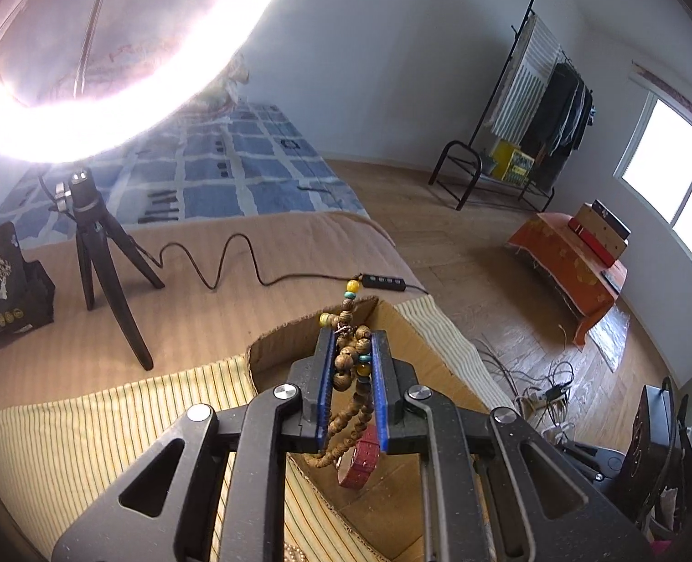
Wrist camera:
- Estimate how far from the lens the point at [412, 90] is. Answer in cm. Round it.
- 143 cm.
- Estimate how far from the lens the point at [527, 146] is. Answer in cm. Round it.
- 173 cm.
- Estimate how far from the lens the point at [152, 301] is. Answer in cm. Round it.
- 29 cm.
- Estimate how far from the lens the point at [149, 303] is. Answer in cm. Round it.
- 29 cm.
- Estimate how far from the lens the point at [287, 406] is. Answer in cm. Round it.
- 7 cm.
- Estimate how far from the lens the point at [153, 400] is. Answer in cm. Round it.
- 21 cm.
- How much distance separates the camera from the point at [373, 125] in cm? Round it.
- 156 cm.
